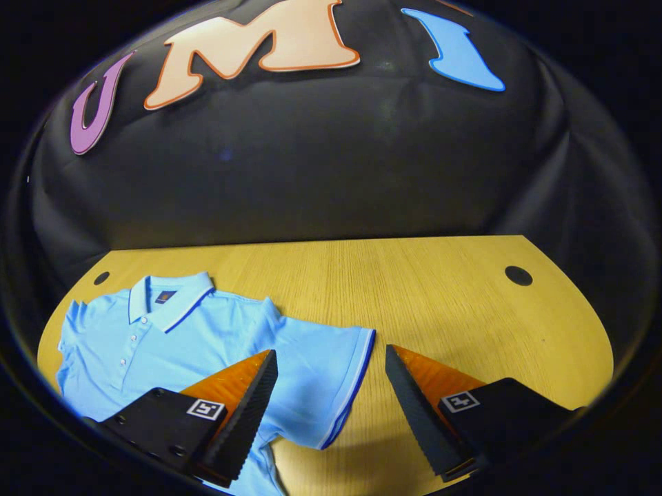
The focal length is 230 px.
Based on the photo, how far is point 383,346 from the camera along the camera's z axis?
0.206 meters

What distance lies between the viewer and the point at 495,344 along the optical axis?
7.12 inches

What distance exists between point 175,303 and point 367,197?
14.46 inches

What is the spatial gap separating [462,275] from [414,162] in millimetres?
224

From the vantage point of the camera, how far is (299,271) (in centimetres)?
33.0

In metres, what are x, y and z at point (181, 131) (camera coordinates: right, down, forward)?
(-0.254, -0.228, 0.257)

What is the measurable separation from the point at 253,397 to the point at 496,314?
0.981 feet

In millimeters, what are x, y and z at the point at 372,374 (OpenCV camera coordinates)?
(40, 138, 177)

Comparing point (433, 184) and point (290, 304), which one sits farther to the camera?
point (433, 184)

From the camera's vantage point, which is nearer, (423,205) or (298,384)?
(298,384)

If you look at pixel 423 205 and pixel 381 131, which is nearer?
pixel 381 131

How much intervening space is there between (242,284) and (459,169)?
43.2 centimetres

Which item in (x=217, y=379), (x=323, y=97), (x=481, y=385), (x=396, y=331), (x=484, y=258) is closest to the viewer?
(x=481, y=385)

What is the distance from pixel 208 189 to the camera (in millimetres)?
334

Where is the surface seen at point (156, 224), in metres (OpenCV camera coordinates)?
(-0.373, -0.062, 0.361)

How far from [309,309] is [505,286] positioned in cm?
30.7

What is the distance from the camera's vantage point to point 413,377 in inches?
3.65

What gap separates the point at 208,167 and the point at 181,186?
73 mm

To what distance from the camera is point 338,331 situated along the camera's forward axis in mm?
224

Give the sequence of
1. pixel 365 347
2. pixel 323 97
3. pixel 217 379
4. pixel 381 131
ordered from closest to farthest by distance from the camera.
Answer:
pixel 217 379 → pixel 365 347 → pixel 323 97 → pixel 381 131

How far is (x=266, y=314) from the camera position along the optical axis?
9.59 inches

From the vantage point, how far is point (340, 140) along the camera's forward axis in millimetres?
302

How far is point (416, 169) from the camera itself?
0.332 meters
